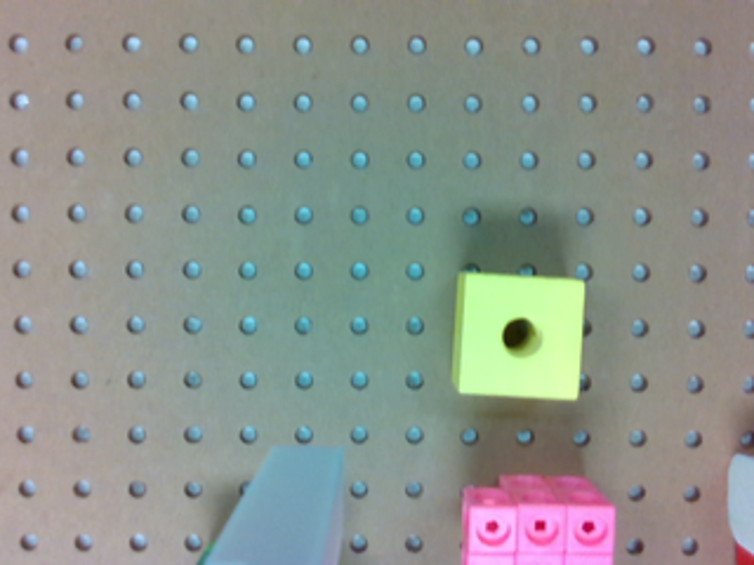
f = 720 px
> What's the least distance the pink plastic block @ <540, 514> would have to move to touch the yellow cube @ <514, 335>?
39 mm
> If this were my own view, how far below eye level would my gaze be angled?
87°
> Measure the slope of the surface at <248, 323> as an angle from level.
0°
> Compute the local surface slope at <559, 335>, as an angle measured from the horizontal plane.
1°
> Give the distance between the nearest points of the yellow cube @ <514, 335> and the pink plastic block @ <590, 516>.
41 mm
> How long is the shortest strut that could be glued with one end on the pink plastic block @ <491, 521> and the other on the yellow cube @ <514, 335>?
40 mm
